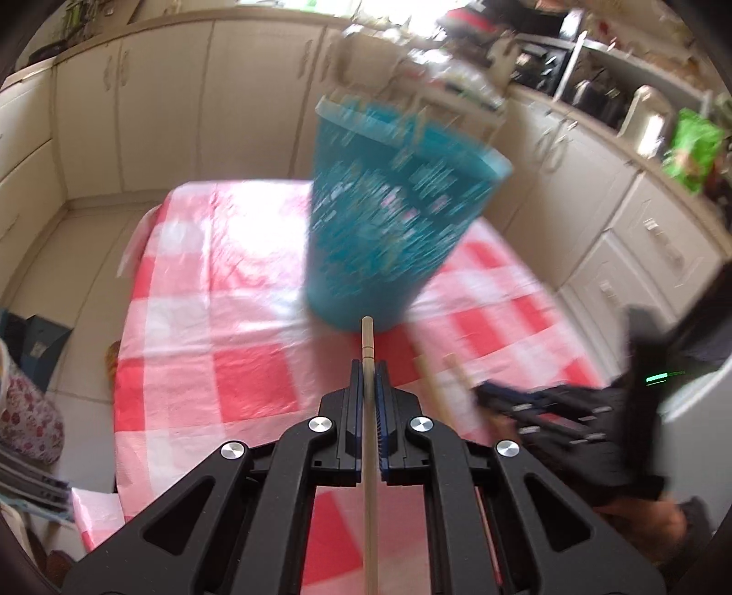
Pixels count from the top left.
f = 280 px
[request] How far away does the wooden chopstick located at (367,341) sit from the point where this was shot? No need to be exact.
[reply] 5 inches
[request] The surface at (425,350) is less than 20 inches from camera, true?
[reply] yes
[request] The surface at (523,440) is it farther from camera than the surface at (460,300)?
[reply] no
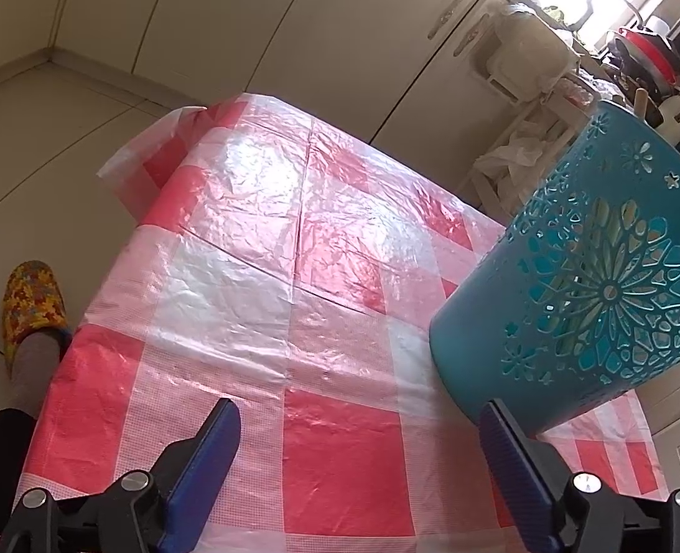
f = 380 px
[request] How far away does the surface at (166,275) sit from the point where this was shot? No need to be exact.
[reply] 6 inches
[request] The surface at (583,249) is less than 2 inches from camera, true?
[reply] no
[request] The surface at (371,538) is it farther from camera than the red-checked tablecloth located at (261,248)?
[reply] no
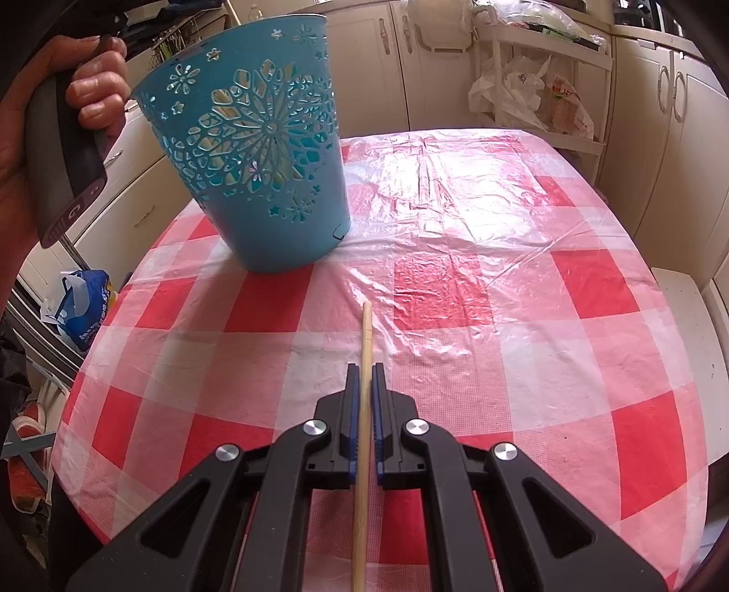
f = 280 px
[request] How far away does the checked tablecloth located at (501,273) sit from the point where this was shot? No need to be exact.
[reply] 6 inches
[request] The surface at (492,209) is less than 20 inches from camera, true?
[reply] yes
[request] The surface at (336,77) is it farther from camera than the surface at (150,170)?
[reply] no
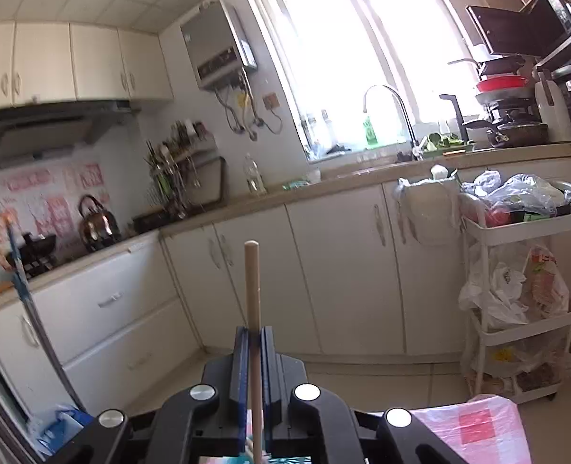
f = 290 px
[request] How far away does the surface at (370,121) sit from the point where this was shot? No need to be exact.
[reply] 56 inches
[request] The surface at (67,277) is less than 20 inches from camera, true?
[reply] no
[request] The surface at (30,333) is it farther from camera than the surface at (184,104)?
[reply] no
